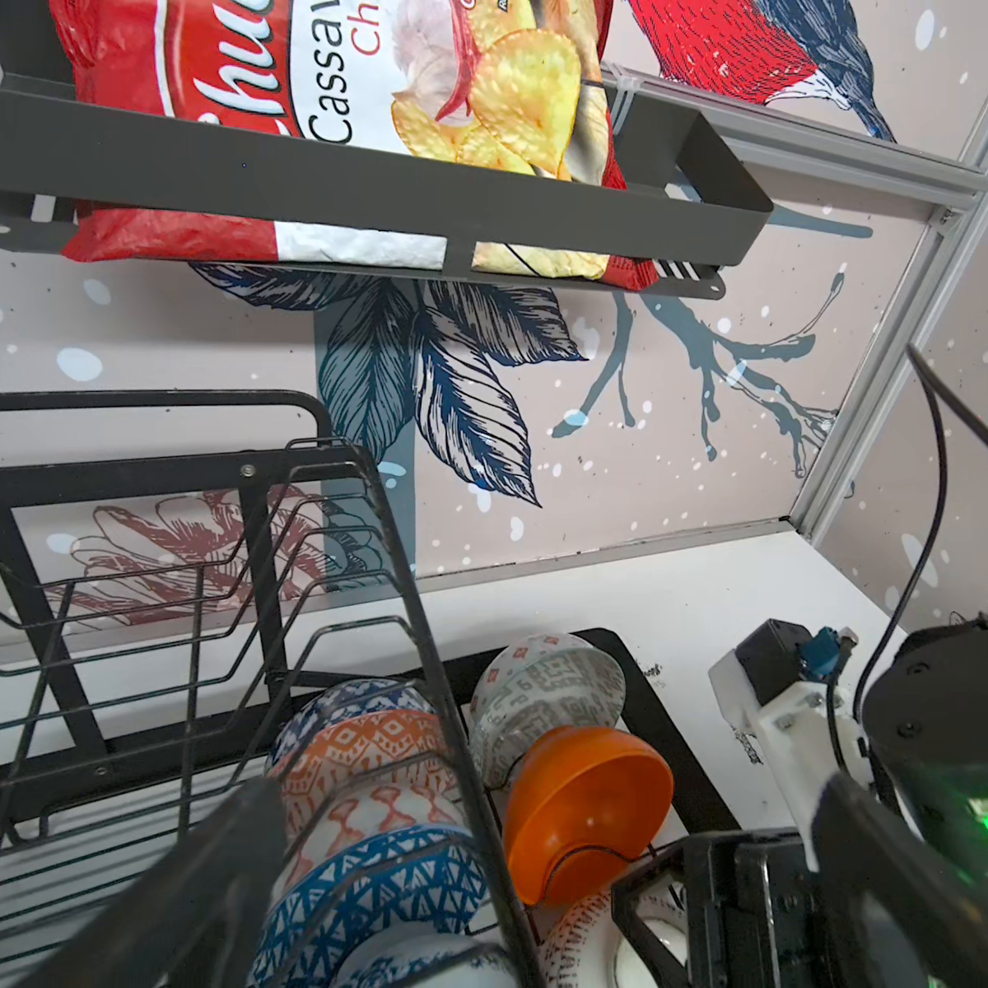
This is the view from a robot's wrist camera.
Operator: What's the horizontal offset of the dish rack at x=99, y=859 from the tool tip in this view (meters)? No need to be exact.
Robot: left by 0.26
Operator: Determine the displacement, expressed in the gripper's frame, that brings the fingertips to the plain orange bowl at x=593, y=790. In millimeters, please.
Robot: right by 35, down by 243, forward by 178
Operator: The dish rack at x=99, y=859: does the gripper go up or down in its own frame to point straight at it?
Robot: down
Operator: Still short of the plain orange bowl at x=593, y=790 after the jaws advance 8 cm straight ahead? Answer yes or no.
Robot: yes
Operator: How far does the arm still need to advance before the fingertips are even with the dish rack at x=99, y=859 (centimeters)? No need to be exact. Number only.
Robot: 14
